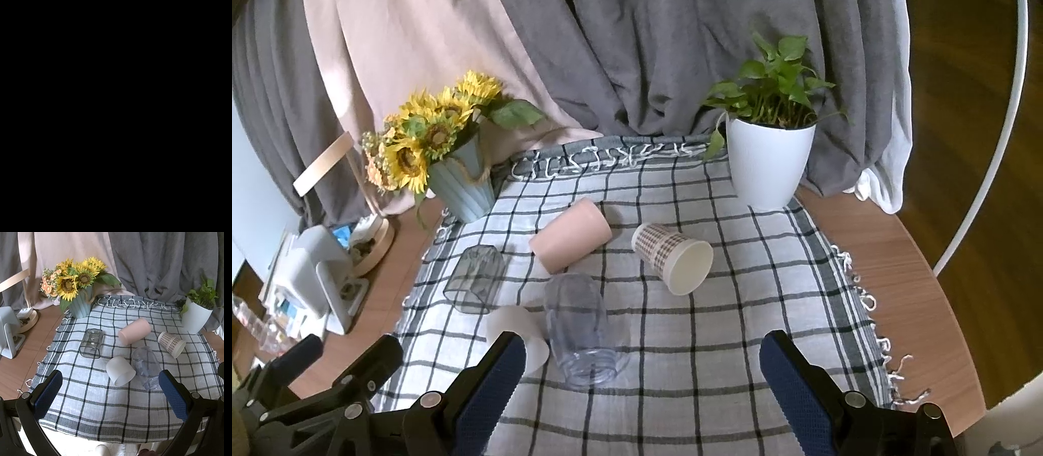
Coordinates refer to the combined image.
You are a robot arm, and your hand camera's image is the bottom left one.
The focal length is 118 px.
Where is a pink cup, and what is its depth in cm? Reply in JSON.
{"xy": [134, 331], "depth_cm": 40.3}
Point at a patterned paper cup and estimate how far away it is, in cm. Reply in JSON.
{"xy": [172, 344], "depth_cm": 36.1}
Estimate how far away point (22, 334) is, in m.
0.483
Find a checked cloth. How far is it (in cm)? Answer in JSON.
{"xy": [93, 408], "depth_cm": 27.1}
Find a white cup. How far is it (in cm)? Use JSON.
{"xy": [120, 373], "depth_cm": 28.4}
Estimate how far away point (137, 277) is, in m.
0.508
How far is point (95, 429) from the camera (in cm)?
22.9
